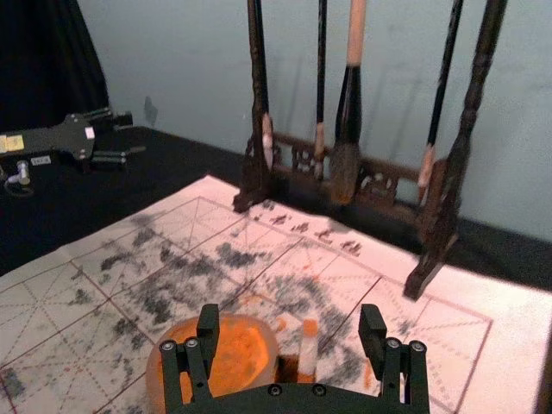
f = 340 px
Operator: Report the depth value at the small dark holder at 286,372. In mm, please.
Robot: 231
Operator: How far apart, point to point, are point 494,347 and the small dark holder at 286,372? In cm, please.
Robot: 16.9
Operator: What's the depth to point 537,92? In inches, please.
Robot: 13.1
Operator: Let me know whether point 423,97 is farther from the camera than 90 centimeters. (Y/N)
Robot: N.
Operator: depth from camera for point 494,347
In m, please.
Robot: 0.266
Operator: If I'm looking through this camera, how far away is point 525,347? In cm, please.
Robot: 26.3
